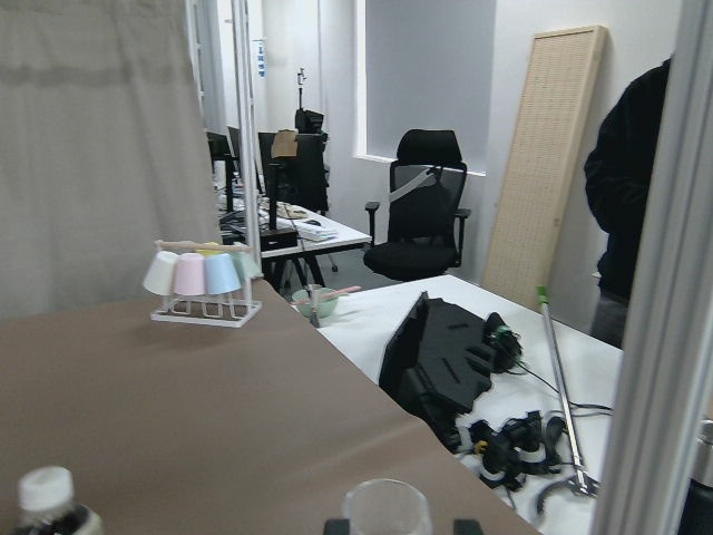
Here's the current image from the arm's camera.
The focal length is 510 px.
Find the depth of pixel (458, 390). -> about 0.9m
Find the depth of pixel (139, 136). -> about 1.8m
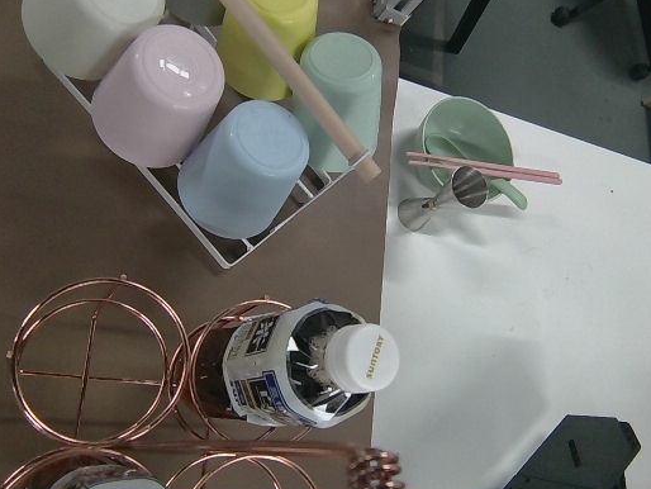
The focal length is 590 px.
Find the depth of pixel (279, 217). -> about 0.5m
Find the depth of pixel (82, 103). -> about 0.5m
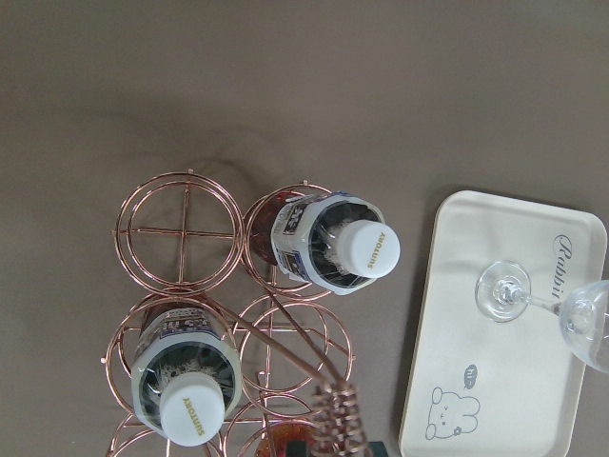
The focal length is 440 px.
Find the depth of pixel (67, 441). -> about 0.4m
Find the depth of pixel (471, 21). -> about 0.5m
